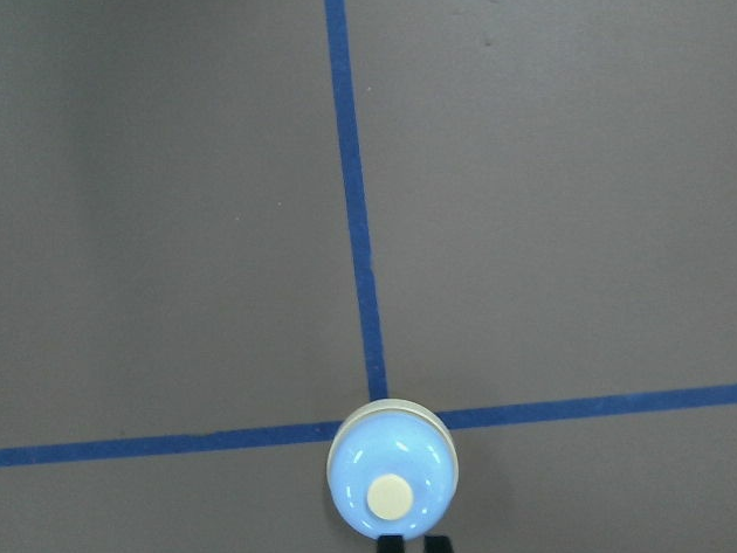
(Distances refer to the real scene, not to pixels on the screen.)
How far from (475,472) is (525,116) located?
7.13 inches

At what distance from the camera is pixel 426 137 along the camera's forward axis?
271 mm

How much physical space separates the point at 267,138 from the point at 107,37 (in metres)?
0.100

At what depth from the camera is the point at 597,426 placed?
10.62 inches

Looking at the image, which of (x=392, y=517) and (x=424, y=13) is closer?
(x=392, y=517)

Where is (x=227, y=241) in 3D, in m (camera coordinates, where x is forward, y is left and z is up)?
(0.279, 0.073, 0.018)

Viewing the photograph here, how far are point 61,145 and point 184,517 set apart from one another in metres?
0.207

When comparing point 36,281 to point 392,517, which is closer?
point 392,517

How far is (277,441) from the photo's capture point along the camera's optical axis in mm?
281

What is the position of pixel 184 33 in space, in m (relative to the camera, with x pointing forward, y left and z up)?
(0.277, 0.095, 0.126)

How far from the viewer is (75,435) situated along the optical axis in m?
0.288

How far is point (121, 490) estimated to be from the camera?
0.945 feet

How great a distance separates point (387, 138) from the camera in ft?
0.893

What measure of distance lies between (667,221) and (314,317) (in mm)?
181

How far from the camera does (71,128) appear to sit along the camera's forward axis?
0.929 ft

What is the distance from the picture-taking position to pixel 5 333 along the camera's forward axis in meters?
0.289

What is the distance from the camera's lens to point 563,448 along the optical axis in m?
0.271

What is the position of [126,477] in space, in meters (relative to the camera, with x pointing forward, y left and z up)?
(0.287, 0.129, -0.107)

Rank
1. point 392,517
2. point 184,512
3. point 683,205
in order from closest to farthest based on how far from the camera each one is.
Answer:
point 392,517 → point 683,205 → point 184,512

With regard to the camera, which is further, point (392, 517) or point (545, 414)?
point (545, 414)

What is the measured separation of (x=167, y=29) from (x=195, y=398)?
0.192m

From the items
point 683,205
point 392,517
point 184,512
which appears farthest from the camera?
point 184,512

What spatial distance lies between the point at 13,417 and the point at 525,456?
0.892ft
